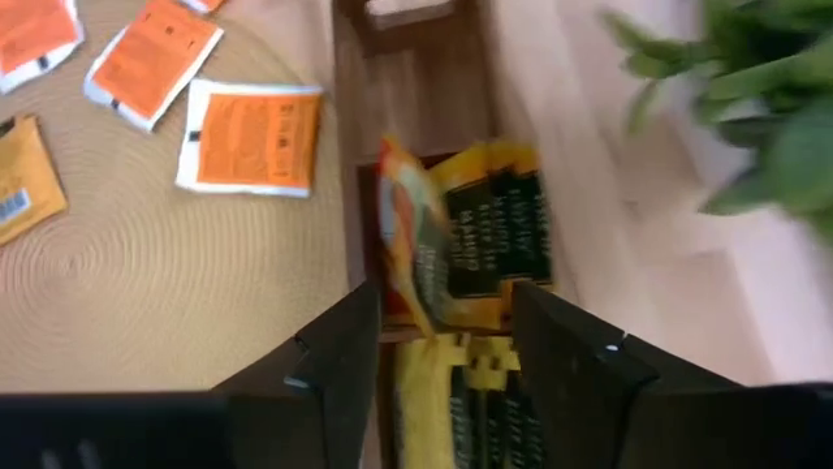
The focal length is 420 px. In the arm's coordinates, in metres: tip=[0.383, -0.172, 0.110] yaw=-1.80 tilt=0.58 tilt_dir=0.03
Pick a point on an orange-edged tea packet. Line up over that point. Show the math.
Orange-edged tea packet: pixel (33, 201)
Spot straight below the gripper: (465, 307)
Offset right in the picture ~ -0.268 m
Offset up in the picture ~ 0.067 m
Picture right, in the arm's axes = (cos(yaw), sin(yaw)) = (cos(-1.80), sin(-1.80)) = (-0.227, -0.974)
Picture up, in the arm's axes = (-sin(yaw), cos(yaw)) = (0.974, -0.227)
Move = offset right * picture right + offset up * picture up = -0.268 * (-0.227, -0.974) + 0.067 * (0.974, -0.227) = (0.126, 0.246) m
Target = tip + move = (0.383, -0.172) + (0.126, 0.246) = (0.509, 0.074) m
Distance to move = sqrt(0.126**2 + 0.246**2) = 0.276 m
Lined up already (within 0.02 m)? 0.276 >= 0.02, so no
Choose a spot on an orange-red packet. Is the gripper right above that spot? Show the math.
Orange-red packet: pixel (247, 154)
Spot straight below the gripper: (465, 307)
Offset right in the picture ~ -0.123 m
Offset up in the picture ~ 0.088 m
Picture right, in the arm's axes = (cos(yaw), sin(yaw)) = (cos(-1.80), sin(-1.80)) = (-0.227, -0.974)
Picture up, in the arm's axes = (-sin(yaw), cos(yaw)) = (0.974, -0.227)
Move = offset right * picture right + offset up * picture up = -0.123 * (-0.227, -0.974) + 0.088 * (0.974, -0.227) = (0.114, 0.100) m
Target = tip + move = (0.383, -0.172) + (0.114, 0.100) = (0.497, -0.072) m
Distance to move = sqrt(0.114**2 + 0.100**2) = 0.152 m
Lined up (within 0.02 m)? 0.152 >= 0.02, so no
